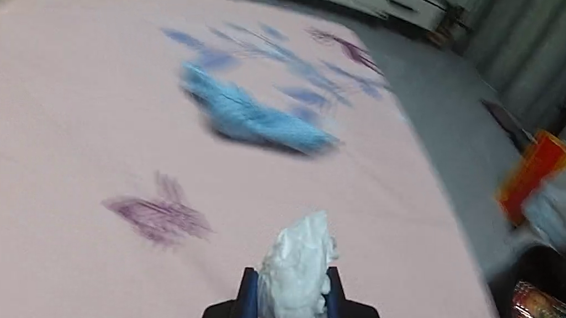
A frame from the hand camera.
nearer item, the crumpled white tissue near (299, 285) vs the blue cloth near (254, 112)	The crumpled white tissue
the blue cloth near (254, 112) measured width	3 centimetres
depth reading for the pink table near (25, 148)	19 centimetres
